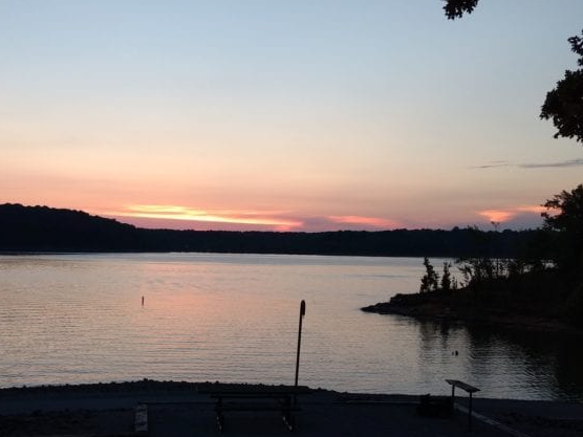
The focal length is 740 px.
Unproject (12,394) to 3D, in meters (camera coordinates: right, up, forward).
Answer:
(-8.58, -5.41, 22.04)

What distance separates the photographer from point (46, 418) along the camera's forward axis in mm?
14924

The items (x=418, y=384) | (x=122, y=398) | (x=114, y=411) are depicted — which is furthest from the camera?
(x=418, y=384)

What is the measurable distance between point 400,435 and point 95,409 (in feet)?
25.0

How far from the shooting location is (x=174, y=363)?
1544 inches

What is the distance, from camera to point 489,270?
8088cm

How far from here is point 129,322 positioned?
201 feet

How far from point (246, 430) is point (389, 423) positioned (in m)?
3.09

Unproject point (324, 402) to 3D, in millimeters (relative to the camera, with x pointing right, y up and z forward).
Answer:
(789, -4455, 17807)

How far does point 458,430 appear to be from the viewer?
15016 millimetres

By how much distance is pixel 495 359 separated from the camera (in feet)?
148

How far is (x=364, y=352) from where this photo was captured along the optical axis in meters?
46.1

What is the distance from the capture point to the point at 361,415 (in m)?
16.4

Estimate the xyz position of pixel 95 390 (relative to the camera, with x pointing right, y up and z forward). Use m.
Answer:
(-6.34, -5.58, 23.47)

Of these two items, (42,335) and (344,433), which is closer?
(344,433)

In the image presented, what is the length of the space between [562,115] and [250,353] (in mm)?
36214

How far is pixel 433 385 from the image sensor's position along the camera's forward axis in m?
34.1

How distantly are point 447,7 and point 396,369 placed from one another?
102ft

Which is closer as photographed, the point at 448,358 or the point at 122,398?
the point at 122,398

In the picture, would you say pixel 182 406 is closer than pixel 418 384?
Yes

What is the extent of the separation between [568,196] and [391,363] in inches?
1804

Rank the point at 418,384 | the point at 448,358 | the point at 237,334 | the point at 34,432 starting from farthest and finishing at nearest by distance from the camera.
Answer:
the point at 237,334
the point at 448,358
the point at 418,384
the point at 34,432

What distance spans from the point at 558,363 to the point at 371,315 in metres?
32.9
